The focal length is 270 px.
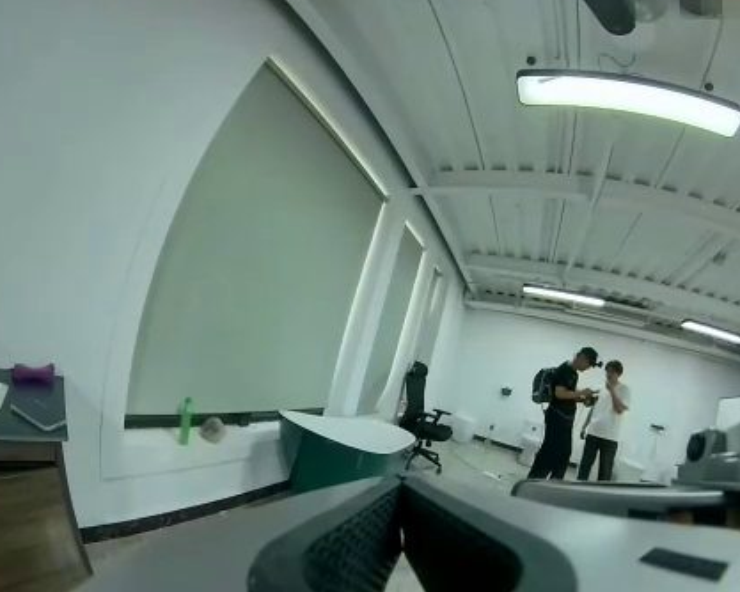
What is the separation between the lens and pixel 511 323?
14.763ft

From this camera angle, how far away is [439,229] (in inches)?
135.65

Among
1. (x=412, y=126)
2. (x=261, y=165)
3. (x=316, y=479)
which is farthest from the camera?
(x=412, y=126)

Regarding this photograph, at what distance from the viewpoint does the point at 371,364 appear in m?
2.761

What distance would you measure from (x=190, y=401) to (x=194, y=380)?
0.136 meters

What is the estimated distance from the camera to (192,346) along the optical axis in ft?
4.167

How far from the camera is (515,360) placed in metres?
4.288

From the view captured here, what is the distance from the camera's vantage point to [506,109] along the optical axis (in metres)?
1.606

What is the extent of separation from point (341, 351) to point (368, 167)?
1618mm

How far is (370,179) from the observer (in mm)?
2383

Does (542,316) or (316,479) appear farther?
(542,316)

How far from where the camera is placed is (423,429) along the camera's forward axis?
2753 millimetres

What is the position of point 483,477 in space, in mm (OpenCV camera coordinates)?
(1321, 2113, 2507)

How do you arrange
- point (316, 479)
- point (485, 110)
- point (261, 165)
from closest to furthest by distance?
point (316, 479), point (261, 165), point (485, 110)

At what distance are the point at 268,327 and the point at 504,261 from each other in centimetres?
329.6

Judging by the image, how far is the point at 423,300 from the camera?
348.5 centimetres

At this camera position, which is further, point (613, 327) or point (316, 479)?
point (613, 327)

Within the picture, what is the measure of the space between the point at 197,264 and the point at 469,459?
12.362 ft

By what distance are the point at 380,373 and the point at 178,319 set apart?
2.193 metres

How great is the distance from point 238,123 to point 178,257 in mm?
795

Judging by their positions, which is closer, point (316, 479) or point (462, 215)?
point (316, 479)

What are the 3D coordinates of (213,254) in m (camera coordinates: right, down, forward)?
(-0.817, -0.238, 1.342)

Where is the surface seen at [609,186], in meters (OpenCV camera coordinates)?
(1.889, -0.981, 1.671)
